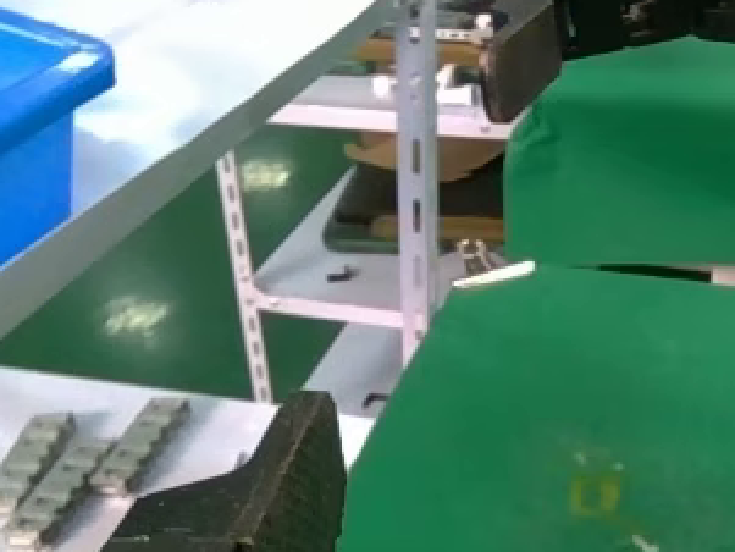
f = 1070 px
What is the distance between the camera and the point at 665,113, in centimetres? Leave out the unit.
134

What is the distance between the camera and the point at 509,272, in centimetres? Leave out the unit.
94

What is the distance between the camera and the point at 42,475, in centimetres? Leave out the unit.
89

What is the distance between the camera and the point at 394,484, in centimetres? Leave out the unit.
71

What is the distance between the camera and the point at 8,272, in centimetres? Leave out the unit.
38

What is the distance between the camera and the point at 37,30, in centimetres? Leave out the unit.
43

